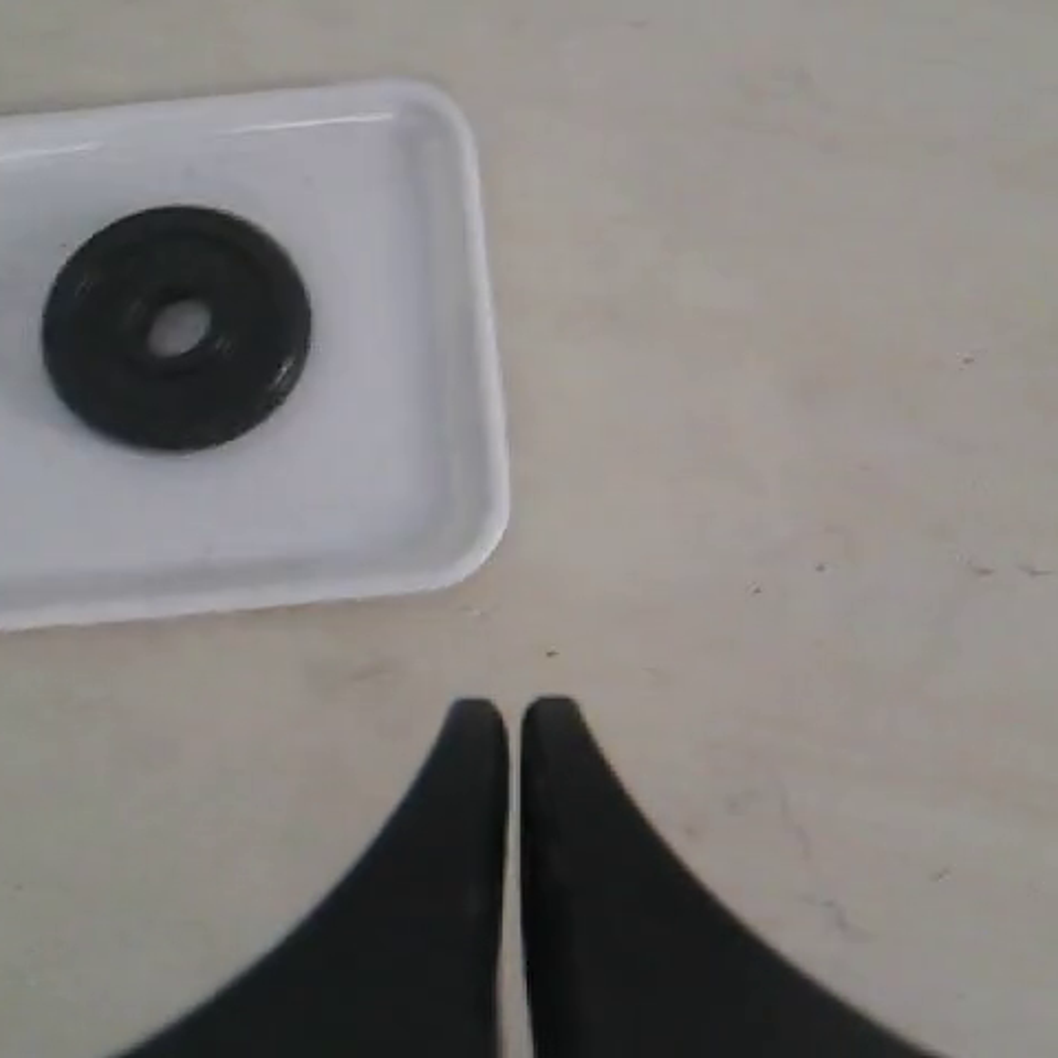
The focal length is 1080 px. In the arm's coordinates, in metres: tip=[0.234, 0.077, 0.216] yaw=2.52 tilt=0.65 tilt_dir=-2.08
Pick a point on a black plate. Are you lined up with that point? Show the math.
Black plate: at (177, 329)
Spot straight below the gripper: (572, 791)
Offset right in the image ≈ -0.139 m
Offset up in the image ≈ 0.154 m
Image right, in the arm's axes = (cos(yaw), sin(yaw)) = (cos(2.52), sin(2.52)) = (-0.813, 0.582)
Image up, in the arm's axes = (-sin(yaw), cos(yaw)) = (-0.582, -0.813)
Move = offset right × image right + offset up × image up = -0.139 × (-0.813, 0.582) + 0.154 × (-0.582, -0.813) = (0.023, -0.206) m
New position = tip + move = (0.234, 0.077) + (0.023, -0.206) = (0.257, -0.129) m
Distance to move = √(0.023² + (-0.206)²) = 0.207 m
Lined up (within 0.02 m)? 0.207 ≥ 0.02, so no
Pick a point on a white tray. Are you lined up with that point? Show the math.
White tray: at (448, 508)
Spot straight below the gripper: (572, 791)
Offset right in the image ≈ -0.041 m
Offset up in the image ≈ 0.090 m
Image right, in the arm's axes = (cos(yaw), sin(yaw)) = (cos(2.52), sin(2.52)) = (-0.813, 0.582)
Image up, in the arm's axes = (-sin(yaw), cos(yaw)) = (-0.582, -0.813)
Move = offset right × image right + offset up × image up = -0.041 × (-0.813, 0.582) + 0.090 × (-0.582, -0.813) = (-0.019, -0.097) m
New position = tip + move = (0.234, 0.077) + (-0.019, -0.097) = (0.215, -0.020) m
Distance to move = √((-0.019)² + (-0.097)²) = 0.099 m
Lined up (within 0.02 m)? 0.099 ≥ 0.02, so no
